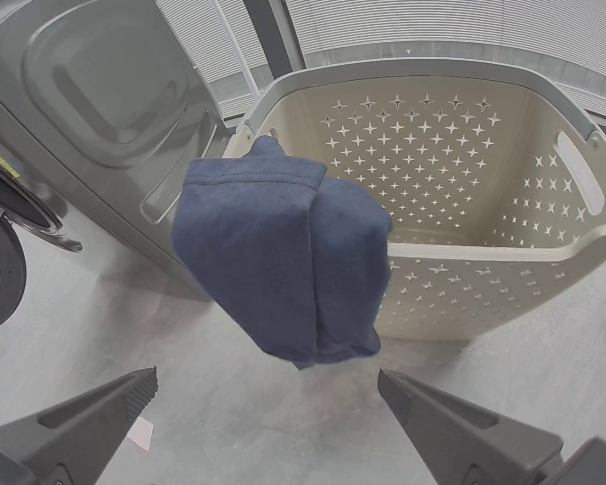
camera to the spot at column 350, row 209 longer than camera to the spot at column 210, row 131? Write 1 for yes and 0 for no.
0
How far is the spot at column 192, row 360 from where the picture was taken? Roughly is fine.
about 46 centimetres
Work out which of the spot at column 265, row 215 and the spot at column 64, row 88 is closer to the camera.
the spot at column 265, row 215
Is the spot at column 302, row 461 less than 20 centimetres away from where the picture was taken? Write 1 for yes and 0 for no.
0
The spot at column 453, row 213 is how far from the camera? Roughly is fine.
about 44 centimetres
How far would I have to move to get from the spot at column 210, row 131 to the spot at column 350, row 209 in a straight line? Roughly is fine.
about 47 centimetres
